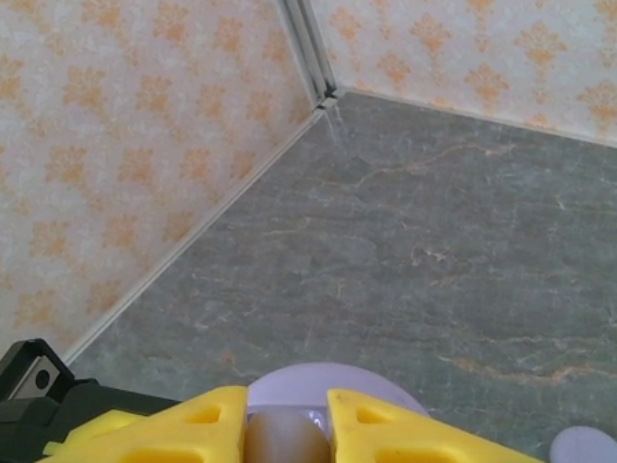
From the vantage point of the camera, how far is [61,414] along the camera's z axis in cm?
14.3

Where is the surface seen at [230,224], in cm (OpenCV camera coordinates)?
(-10.4, -0.9, 71.2)

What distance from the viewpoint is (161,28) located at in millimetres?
668

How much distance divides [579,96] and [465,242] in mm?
222

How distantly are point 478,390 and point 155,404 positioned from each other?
38.1cm

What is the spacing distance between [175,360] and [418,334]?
0.864 feet

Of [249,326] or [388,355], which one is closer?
[388,355]

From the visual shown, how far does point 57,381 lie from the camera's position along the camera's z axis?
174 mm

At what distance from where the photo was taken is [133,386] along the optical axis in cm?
58.3

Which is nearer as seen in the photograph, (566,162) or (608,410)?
(608,410)

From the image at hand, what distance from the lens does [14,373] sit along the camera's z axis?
0.17 metres

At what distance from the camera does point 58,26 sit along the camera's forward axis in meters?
0.58

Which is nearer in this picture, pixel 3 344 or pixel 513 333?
pixel 513 333

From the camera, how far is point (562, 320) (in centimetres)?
48.4

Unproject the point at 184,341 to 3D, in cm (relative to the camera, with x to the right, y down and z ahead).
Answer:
(-13.9, 12.3, 60.2)

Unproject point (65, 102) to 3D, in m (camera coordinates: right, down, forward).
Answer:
(-0.285, -0.151, 0.612)

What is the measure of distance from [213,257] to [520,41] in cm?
44.5

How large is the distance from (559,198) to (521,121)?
0.513 ft

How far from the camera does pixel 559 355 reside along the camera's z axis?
18.30 inches

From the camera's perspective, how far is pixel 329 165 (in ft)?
2.40

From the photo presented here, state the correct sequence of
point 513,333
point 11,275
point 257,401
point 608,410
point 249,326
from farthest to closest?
point 11,275 > point 249,326 > point 513,333 > point 608,410 > point 257,401

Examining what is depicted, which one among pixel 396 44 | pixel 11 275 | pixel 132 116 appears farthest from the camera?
pixel 396 44
